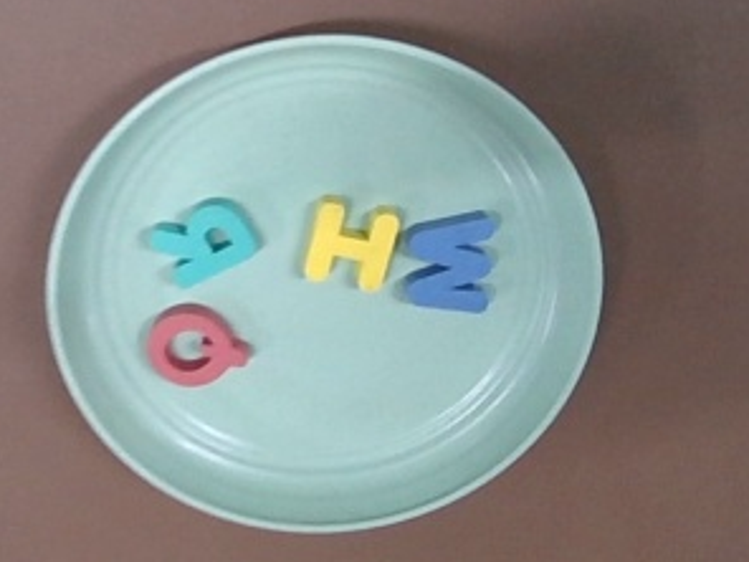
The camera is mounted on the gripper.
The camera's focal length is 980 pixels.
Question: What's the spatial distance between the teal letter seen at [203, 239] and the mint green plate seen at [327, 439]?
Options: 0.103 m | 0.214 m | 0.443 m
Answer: 0.103 m

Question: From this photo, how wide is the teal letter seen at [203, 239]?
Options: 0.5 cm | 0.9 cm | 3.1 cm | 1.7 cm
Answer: 3.1 cm

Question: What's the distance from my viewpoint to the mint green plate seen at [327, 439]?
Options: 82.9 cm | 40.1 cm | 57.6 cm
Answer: 40.1 cm

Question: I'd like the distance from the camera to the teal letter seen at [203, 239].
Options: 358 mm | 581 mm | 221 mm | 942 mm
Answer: 358 mm

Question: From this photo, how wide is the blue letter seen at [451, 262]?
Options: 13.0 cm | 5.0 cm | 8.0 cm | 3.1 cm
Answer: 3.1 cm

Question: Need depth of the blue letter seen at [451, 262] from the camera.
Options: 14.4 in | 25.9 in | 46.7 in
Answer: 14.4 in

